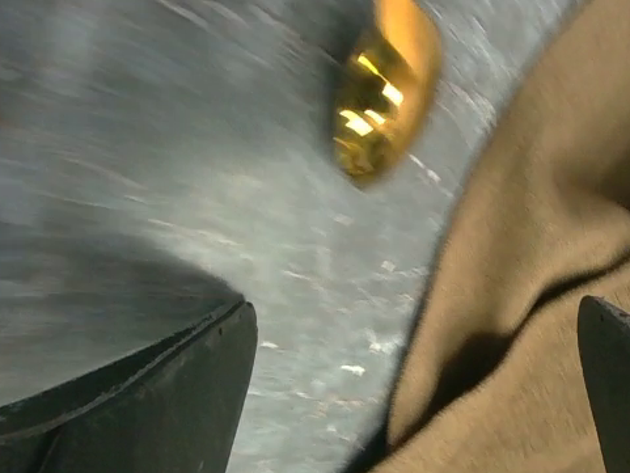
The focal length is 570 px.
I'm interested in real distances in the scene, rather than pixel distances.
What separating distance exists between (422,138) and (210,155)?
0.07 m

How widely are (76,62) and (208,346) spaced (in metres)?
0.06

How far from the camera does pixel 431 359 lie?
0.22m

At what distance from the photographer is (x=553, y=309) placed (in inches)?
8.53

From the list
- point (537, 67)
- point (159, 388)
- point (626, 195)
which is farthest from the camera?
point (626, 195)

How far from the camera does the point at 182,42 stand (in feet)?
0.37

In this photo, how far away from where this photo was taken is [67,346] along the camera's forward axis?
0.431 ft

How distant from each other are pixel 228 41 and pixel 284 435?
13.0 cm

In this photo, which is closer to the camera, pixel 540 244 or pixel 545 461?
pixel 540 244

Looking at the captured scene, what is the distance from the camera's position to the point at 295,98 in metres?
0.13

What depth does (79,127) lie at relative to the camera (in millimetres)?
111

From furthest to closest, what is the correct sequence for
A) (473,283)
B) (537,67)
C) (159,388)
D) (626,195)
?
(626,195), (473,283), (537,67), (159,388)

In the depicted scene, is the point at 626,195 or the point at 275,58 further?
the point at 626,195

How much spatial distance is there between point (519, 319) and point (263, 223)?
0.403 feet

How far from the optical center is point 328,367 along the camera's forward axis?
0.19m

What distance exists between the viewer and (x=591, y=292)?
0.691 feet

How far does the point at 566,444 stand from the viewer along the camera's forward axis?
25.8 centimetres

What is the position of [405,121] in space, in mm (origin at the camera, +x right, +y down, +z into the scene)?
(24, -30, 146)

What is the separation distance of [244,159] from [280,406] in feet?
0.29

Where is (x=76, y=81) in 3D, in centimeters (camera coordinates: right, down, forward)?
(-4.0, -2.7, 10.7)

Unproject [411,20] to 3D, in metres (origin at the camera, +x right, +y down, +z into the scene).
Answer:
(0.023, -0.050, 0.130)

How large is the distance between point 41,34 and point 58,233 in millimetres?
37

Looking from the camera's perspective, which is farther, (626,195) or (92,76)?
(626,195)
